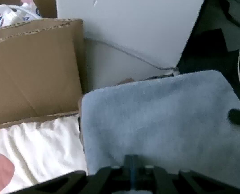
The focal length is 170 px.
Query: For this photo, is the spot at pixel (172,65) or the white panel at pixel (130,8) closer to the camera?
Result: The white panel at pixel (130,8), it seems.
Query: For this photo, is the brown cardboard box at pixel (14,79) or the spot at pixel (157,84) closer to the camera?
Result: The spot at pixel (157,84), it seems.
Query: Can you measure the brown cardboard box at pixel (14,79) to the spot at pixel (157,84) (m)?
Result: Looks like 0.226 meters.
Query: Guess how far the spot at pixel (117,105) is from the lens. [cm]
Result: The depth is 18.5 centimeters.
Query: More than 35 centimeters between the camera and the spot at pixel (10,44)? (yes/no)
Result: no
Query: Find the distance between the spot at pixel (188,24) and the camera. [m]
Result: I'd say 0.279 meters.
